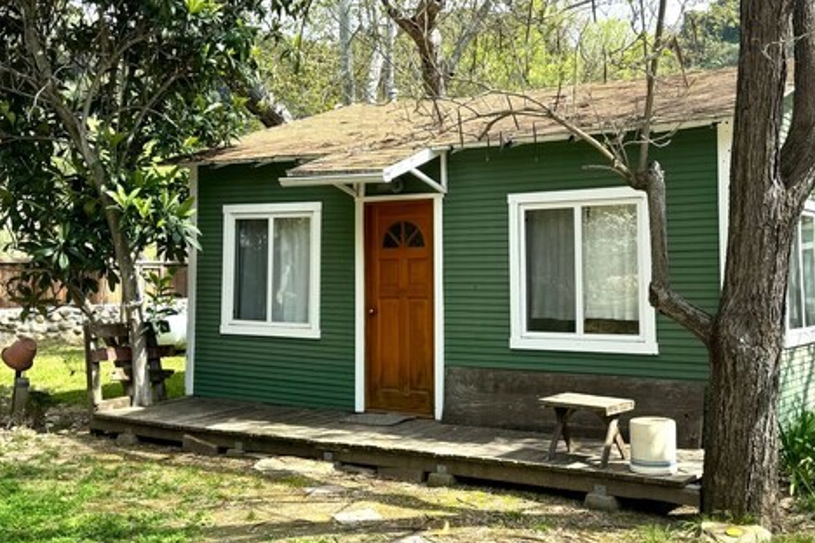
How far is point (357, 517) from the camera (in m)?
6.660
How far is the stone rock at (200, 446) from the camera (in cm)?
896.9
